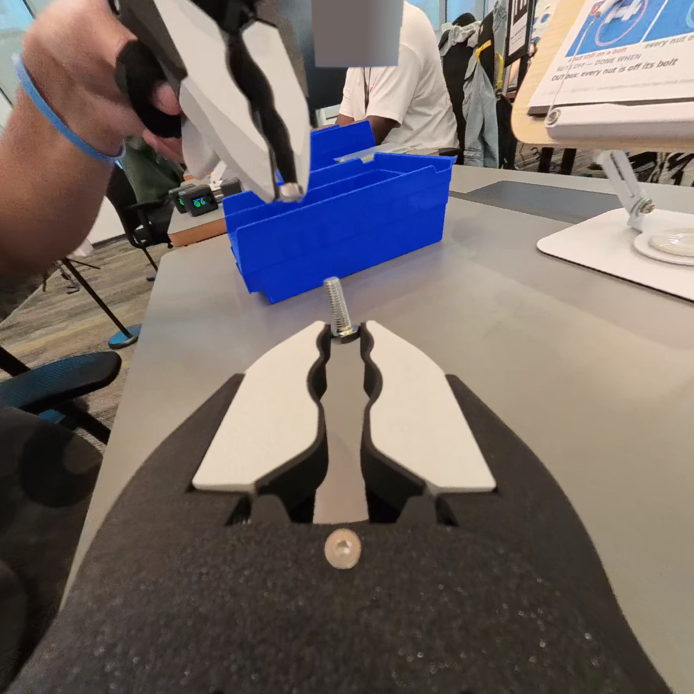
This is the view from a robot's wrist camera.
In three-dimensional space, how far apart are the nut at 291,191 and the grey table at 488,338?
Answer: approx. 7.9 inches
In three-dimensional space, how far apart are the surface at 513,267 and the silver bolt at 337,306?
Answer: approx. 11.5 inches
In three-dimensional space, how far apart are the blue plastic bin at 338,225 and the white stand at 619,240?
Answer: approx. 12.5 inches
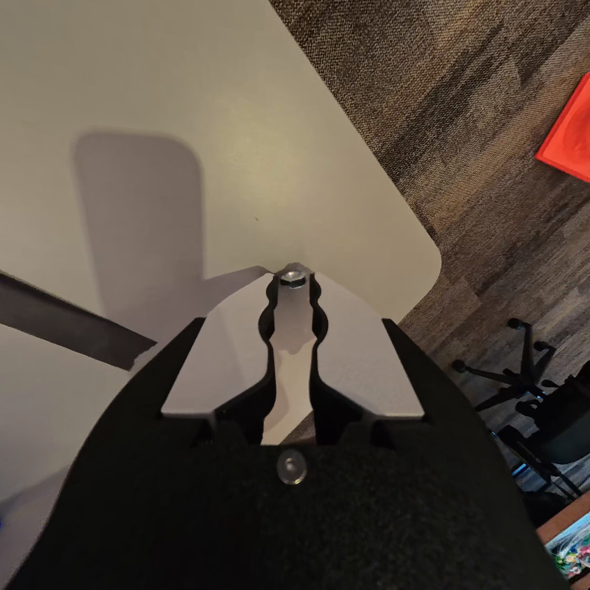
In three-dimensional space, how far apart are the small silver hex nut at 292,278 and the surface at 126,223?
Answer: approx. 3.3 inches
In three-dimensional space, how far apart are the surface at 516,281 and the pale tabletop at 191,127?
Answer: approx. 66.2 inches
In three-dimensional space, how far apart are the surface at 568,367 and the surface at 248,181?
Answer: approx. 108.8 inches
